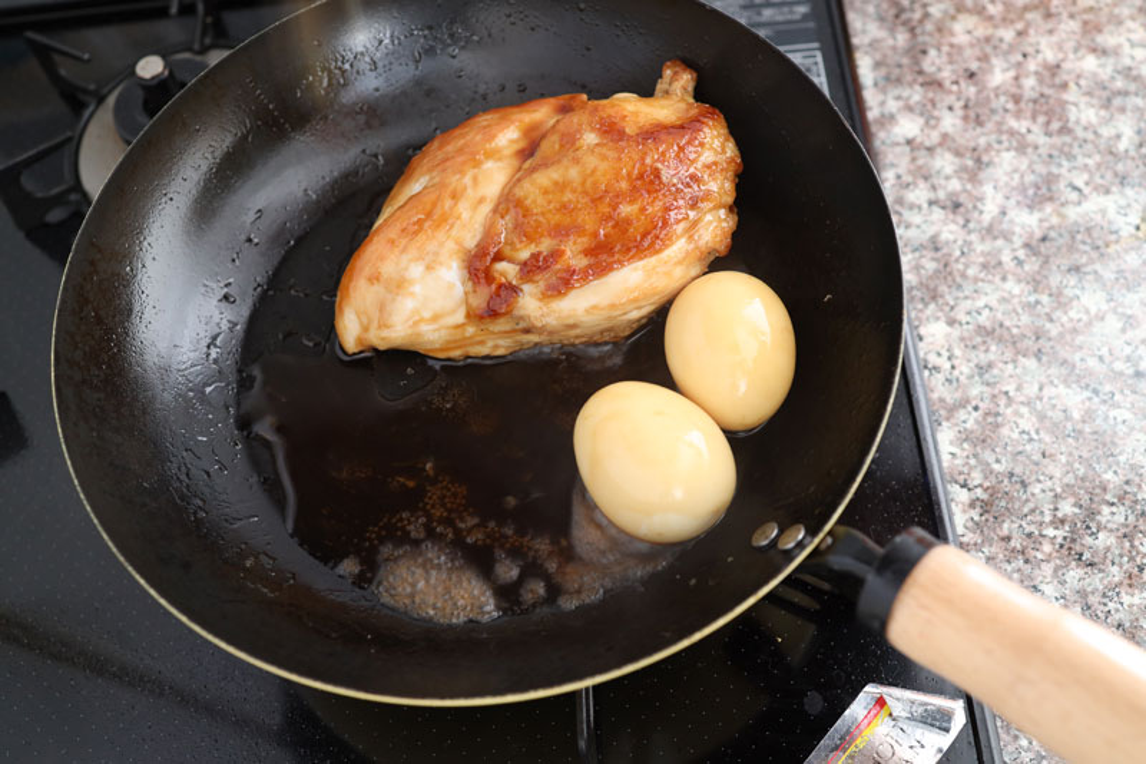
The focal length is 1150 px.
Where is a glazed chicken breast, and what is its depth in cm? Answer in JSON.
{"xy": [545, 224], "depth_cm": 38.5}
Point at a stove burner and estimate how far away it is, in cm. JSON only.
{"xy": [135, 111], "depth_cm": 44.1}
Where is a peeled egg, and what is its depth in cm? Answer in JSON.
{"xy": [653, 462], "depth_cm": 34.5}
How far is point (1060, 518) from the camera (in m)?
0.392
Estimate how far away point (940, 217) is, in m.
0.447
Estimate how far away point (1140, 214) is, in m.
0.442
